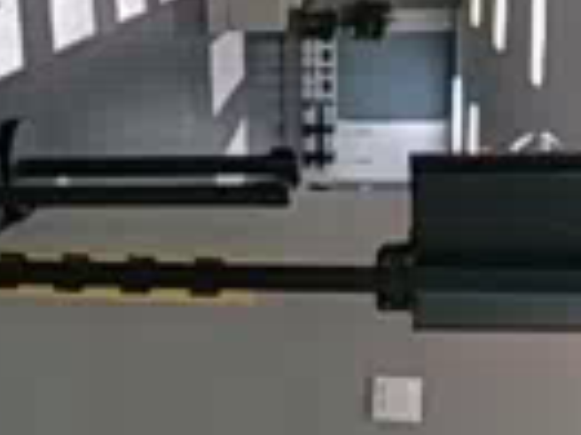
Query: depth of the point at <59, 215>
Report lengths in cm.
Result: Estimated at 294.5 cm.
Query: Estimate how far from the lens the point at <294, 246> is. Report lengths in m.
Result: Estimated at 2.756 m.
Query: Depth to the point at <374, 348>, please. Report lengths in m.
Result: 2.607 m or so.
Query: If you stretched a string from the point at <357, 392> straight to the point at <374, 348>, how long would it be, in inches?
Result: That's roughly 5.3 in.
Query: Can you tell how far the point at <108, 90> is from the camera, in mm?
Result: The point at <108, 90> sits about 4086 mm away.
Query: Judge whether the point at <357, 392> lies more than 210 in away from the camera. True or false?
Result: False.
